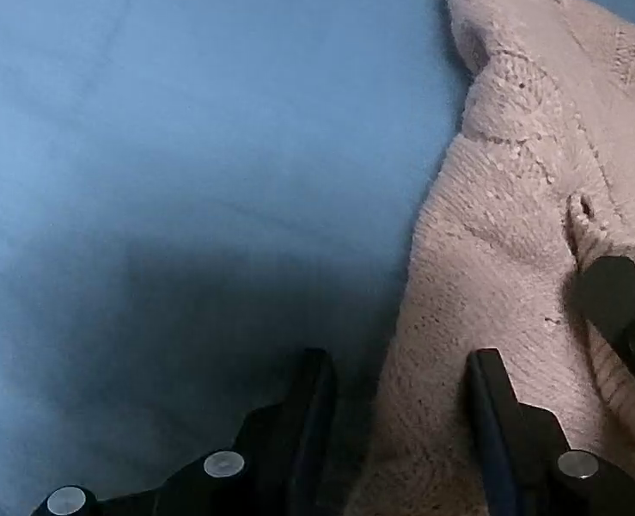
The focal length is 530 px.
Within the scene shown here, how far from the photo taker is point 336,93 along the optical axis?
5.90 inches

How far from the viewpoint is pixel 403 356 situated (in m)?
0.12

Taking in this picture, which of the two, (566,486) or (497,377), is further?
(497,377)

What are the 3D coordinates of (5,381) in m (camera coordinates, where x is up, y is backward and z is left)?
(-0.029, -0.107, 0.074)

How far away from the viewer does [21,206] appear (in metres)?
0.12

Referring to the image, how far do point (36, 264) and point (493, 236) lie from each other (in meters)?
0.11

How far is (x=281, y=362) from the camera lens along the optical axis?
0.13 meters

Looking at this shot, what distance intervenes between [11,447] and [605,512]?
0.12m

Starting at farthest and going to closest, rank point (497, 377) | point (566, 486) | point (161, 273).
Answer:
1. point (161, 273)
2. point (497, 377)
3. point (566, 486)

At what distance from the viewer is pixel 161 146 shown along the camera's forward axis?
0.13 m

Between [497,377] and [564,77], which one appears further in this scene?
[564,77]

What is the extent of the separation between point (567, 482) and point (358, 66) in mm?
129

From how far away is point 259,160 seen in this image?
0.453 ft

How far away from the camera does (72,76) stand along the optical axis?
5.05 inches

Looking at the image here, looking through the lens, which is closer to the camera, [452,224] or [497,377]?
[497,377]

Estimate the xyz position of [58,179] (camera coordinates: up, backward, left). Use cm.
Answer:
(1.9, -12.1, 6.6)

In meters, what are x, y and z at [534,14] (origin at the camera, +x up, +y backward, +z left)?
(0.076, -0.143, -0.066)

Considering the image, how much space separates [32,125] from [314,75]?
0.268 ft

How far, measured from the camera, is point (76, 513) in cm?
7.1

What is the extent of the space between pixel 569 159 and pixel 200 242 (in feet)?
0.32

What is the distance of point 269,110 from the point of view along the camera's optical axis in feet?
0.47

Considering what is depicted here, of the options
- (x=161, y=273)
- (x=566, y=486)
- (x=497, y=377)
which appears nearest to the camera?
(x=566, y=486)
